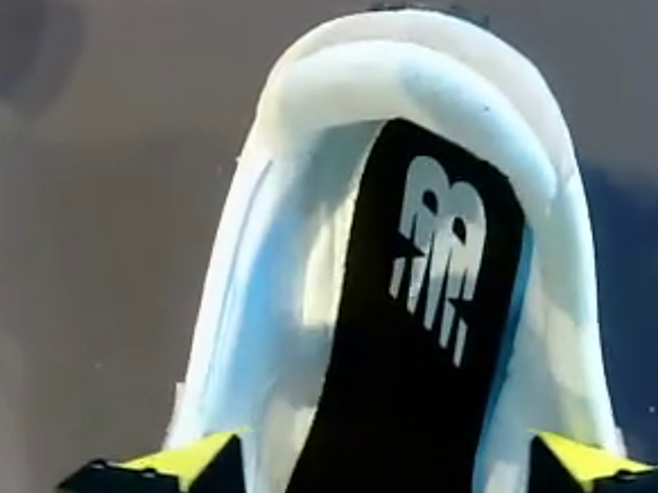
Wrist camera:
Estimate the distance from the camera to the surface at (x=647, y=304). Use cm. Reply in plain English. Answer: From where the picture was taken, the surface at (x=647, y=304) is about 16.0 cm away.
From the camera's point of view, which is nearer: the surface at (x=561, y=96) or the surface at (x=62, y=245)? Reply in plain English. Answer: Comparing how far the surface at (x=561, y=96) and the surface at (x=62, y=245) are from the camera, the nearer is the surface at (x=561, y=96).
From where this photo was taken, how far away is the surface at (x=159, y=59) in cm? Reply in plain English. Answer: From where the picture was taken, the surface at (x=159, y=59) is about 19.7 cm away.
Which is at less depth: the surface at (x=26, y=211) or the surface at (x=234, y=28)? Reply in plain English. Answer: Looking at the surface at (x=26, y=211) and the surface at (x=234, y=28), what sits nearer the lens is the surface at (x=234, y=28).
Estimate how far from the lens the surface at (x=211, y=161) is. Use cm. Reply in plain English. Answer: The picture puts the surface at (x=211, y=161) at a depth of 19.5 cm.
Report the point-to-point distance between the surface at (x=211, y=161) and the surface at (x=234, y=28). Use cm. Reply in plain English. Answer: The distance from the surface at (x=211, y=161) to the surface at (x=234, y=28) is 5.9 cm.
